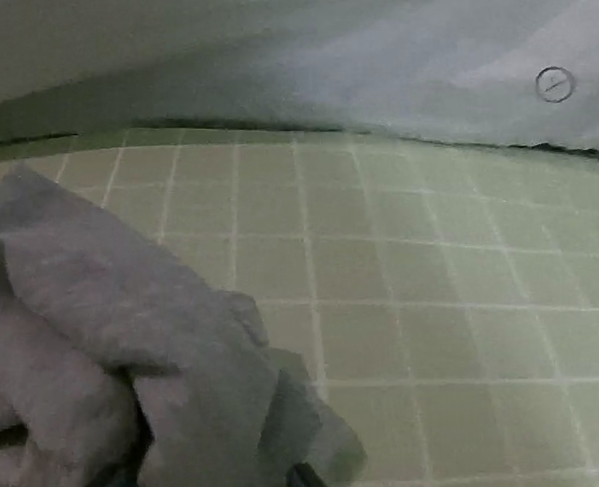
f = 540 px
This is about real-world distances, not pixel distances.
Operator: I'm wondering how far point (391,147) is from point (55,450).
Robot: about 29.0 centimeters
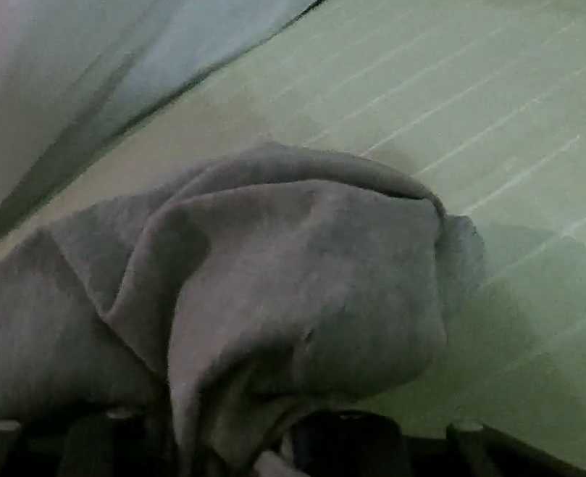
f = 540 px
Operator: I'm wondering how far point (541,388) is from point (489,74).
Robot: about 19.9 centimeters
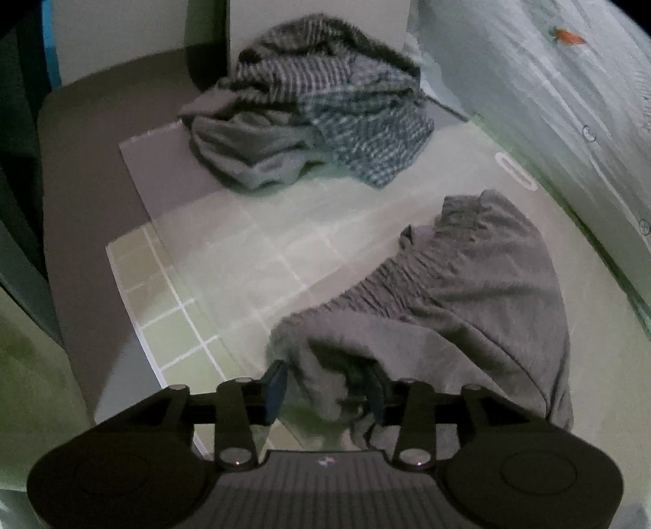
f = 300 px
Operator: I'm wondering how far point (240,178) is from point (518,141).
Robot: about 51.0 centimeters
